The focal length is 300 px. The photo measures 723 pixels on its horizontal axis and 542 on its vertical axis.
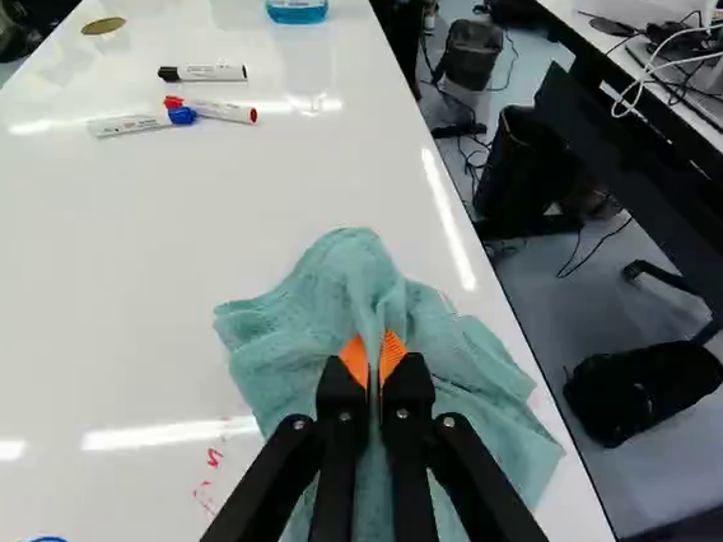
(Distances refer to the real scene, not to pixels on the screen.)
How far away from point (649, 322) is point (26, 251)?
1.632 meters

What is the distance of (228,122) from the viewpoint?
0.393 metres

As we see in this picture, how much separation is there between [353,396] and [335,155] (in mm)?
298

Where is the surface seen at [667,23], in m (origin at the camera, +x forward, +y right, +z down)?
(0.514, 0.531, -0.431)

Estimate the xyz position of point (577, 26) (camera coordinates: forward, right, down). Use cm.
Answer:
(61.0, 42.8, -48.5)

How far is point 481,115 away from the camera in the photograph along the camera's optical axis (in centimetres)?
187.0

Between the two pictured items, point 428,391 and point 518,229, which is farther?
point 518,229

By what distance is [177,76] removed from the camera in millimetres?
444

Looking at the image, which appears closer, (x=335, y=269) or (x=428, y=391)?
(x=428, y=391)

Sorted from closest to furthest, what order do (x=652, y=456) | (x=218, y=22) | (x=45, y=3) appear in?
1. (x=218, y=22)
2. (x=652, y=456)
3. (x=45, y=3)

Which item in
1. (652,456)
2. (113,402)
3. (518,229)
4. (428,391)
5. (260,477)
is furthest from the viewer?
(518,229)

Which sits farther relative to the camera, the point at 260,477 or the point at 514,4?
the point at 514,4

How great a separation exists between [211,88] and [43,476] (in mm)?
458

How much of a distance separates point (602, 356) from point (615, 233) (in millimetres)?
794

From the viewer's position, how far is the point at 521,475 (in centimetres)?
16.7

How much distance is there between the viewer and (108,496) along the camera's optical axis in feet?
0.556

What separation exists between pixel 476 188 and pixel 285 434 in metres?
1.459

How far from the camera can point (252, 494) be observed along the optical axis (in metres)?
0.092

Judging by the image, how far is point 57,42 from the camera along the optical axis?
52.4 cm

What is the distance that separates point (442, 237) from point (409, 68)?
2.119m

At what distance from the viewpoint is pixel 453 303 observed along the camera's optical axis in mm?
248

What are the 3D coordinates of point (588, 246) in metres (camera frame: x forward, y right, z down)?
(1.310, 1.002, -0.107)

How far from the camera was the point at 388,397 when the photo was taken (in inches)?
4.97
